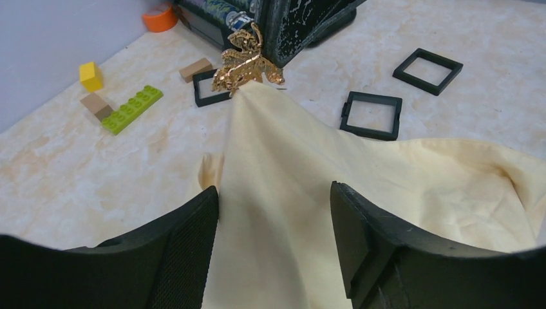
> Someone behind the camera has a finger on the black square frames at column 371, row 114. Should I tell them to slide it left or right to reach the brooch at column 248, row 64?
left
> Towing the brooch at column 248, row 64 and the black square frames at column 371, row 114 away from the lens together, is the brooch at column 248, row 64 the trailing one?
yes
> If x increases rightward in the image, is the image x of the black square frames at column 371, row 114 minus the image x of the brooch at column 248, row 64 negative or positive?
positive
> For an observer way out past the black square frames at column 371, row 114 and the brooch at column 248, row 64, facing the camera, which would be the foreground object, the black square frames at column 371, row 114 or the brooch at column 248, row 64?
the black square frames
